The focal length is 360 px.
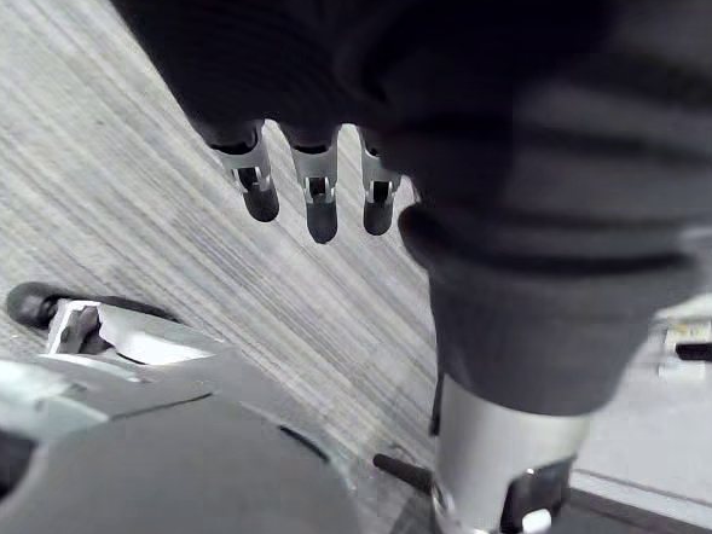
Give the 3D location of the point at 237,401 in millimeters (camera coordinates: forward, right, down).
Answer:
(133, -44, 50)

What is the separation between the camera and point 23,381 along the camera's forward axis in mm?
94

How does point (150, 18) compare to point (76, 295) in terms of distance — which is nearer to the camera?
point (150, 18)

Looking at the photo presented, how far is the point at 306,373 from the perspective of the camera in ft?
2.002

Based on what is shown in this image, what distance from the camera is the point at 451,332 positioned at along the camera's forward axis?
6.2cm

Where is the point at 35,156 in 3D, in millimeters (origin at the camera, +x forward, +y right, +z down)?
(471, -402, -138)

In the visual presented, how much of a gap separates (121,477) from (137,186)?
54.3 cm

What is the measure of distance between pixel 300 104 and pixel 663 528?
42.5 centimetres

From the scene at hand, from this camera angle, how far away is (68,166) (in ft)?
1.598

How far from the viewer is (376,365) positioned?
0.682 meters

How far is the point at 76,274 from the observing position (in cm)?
47.6

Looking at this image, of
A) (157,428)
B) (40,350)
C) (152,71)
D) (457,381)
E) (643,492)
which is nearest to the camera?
(457,381)

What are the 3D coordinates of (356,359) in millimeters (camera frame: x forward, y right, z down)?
(661, -1, 172)

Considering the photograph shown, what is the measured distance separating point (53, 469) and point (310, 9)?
88mm

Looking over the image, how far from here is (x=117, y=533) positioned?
0.063 metres

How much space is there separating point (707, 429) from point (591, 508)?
1.877 feet

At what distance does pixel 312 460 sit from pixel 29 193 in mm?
539

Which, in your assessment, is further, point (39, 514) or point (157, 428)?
point (157, 428)

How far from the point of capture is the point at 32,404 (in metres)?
0.087

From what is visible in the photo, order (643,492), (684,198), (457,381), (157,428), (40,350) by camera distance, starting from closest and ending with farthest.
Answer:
(684,198) → (457,381) → (157,428) → (40,350) → (643,492)

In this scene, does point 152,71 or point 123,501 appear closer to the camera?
point 123,501

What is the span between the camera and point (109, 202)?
1.657ft

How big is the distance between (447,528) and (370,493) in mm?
637
